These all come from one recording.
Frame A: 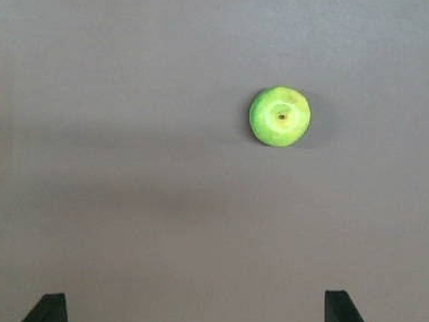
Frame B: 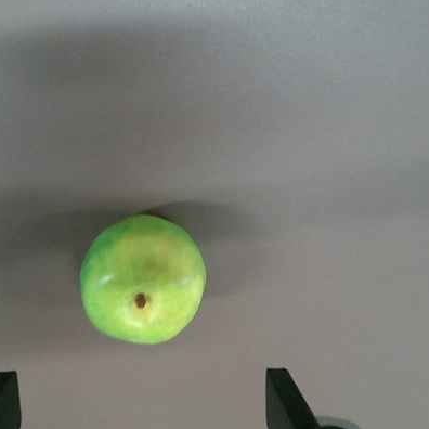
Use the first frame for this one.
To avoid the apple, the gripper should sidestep left.
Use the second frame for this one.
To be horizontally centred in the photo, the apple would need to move right.
